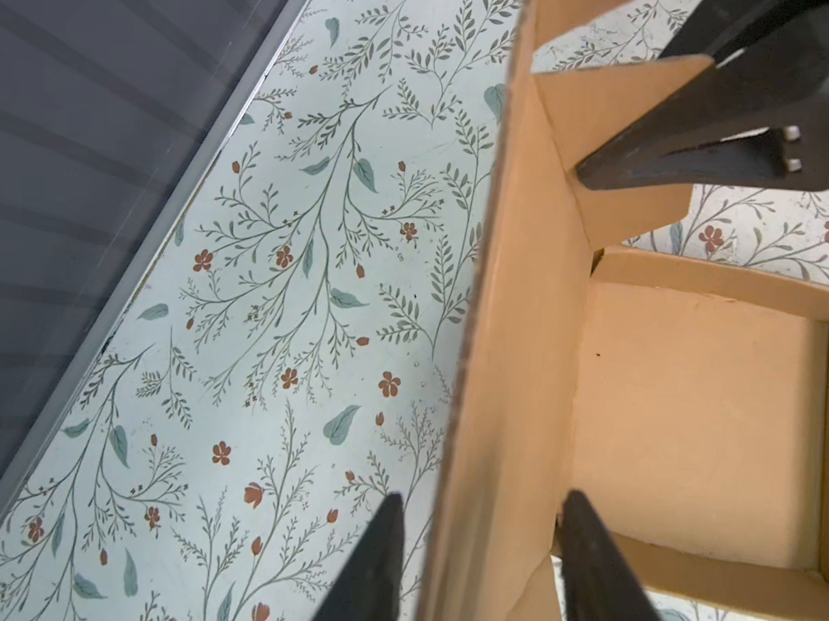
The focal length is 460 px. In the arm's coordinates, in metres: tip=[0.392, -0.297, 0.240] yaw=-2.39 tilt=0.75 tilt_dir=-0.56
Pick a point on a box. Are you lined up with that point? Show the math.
Box: pixel (692, 389)
Where the gripper would land if it went straight down: (477, 523)
Offset right in the picture ≈ 0.085 m
Offset up in the picture ≈ 0.022 m
Picture right, in the arm's axes = (cos(yaw), sin(yaw)) = (cos(-2.39), sin(-2.39)) = (-0.731, -0.683)
Picture up, in the arm's axes = (-sin(yaw), cos(yaw)) = (0.683, -0.731)
Move = offset right * picture right + offset up * picture up = 0.085 * (-0.731, -0.683) + 0.022 * (0.683, -0.731) = (-0.047, -0.074) m
Goal = tip + move = (0.392, -0.297) + (-0.047, -0.074) = (0.345, -0.371) m
Distance to move = sqrt((-0.047)^2 + (-0.074)^2) = 0.088 m
Lined up (within 0.02 m)? 0.088 >= 0.02, so no
